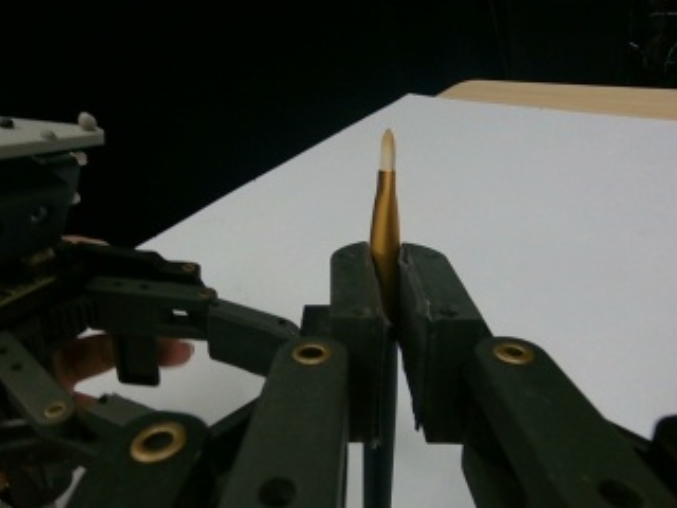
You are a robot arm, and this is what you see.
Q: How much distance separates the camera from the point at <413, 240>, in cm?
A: Roughly 34.4 centimetres from the viewpoint.
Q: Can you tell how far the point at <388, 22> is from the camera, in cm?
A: About 149.1 centimetres from the camera.
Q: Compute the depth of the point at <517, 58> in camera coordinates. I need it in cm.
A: Approximately 146.3 centimetres.
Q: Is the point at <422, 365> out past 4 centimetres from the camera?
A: Yes
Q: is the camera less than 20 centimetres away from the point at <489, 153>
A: No
